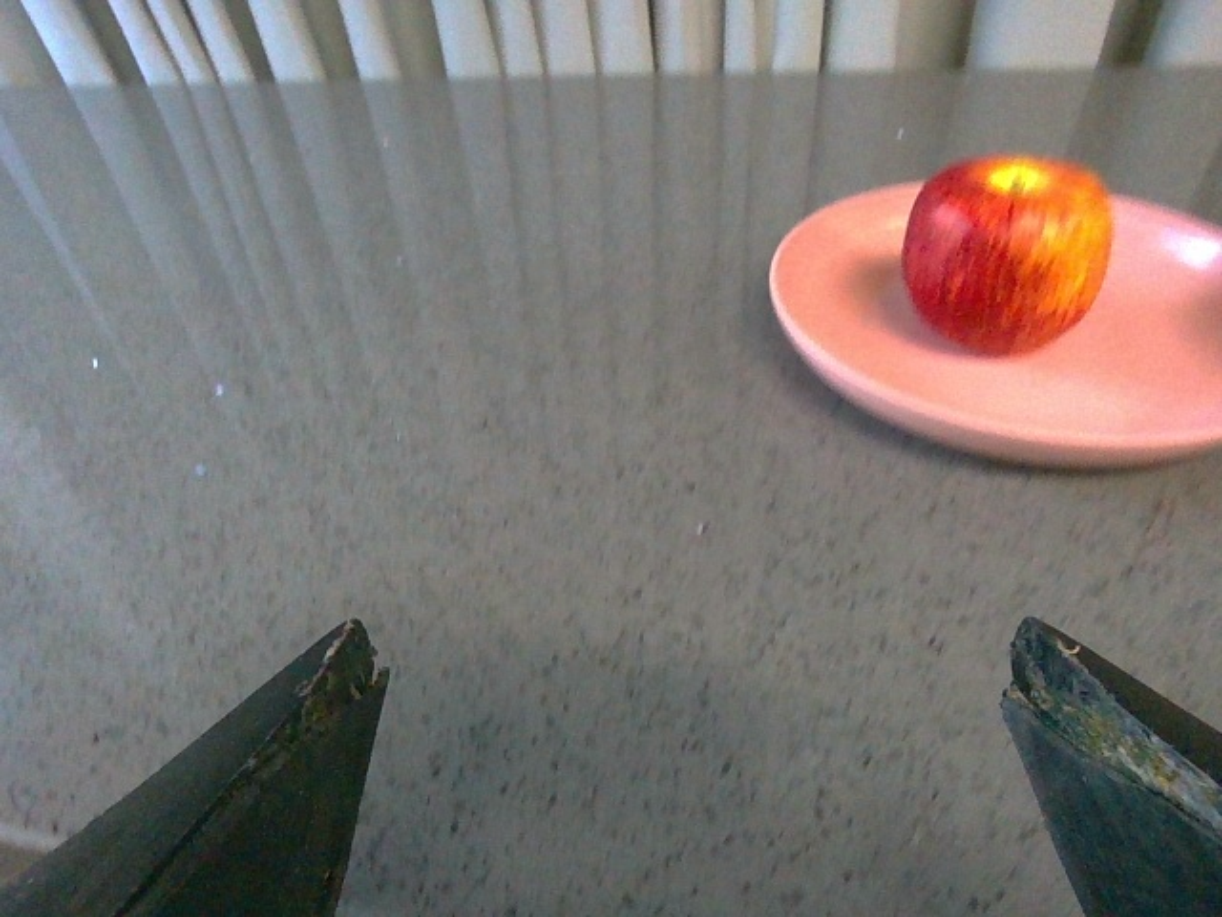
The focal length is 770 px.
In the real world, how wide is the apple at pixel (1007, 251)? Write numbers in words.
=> Seven centimetres.
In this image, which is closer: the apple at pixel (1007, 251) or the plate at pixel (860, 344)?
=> The apple.
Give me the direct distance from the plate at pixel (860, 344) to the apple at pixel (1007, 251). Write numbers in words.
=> Seven centimetres.
